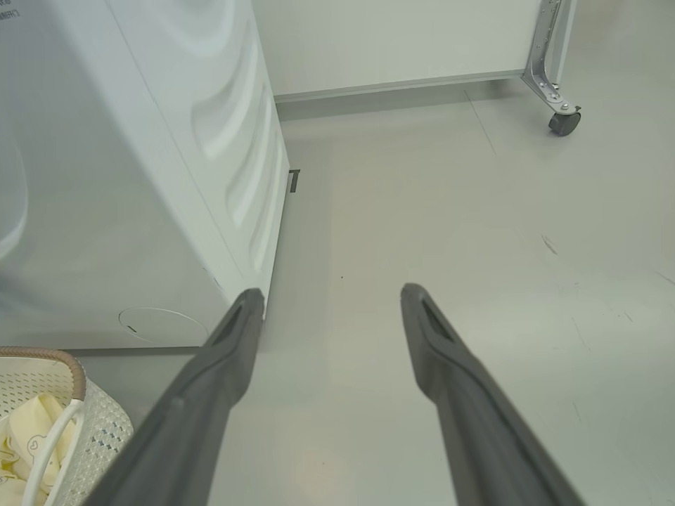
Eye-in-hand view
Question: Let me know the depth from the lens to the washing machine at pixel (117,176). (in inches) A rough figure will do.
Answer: 10

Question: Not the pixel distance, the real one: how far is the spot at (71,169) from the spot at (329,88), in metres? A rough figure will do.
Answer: 0.65

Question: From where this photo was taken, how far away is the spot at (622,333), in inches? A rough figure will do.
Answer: 18

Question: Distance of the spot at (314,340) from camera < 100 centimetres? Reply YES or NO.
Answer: YES

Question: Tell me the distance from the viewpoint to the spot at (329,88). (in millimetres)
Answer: 786

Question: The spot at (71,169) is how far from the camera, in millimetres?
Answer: 252

